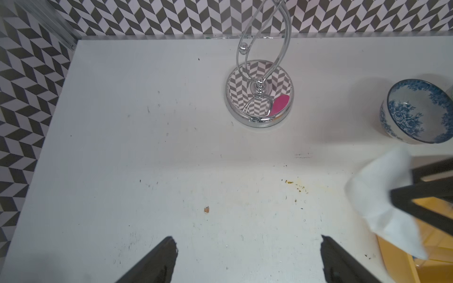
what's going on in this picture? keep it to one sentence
a gripper holds something white and blurry, maybe a tissue or cloth, over a white tabletop with scattered crumbs, a round metal and glass-looking stand, a blue and white bowl and part of a yellow container, with a geometric black, white and grey pattern around the table.
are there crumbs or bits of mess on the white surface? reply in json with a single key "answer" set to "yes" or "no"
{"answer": "yes"}
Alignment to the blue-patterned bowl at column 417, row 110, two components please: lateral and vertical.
36.0 centimeters to the right; 1.0 centimeters up
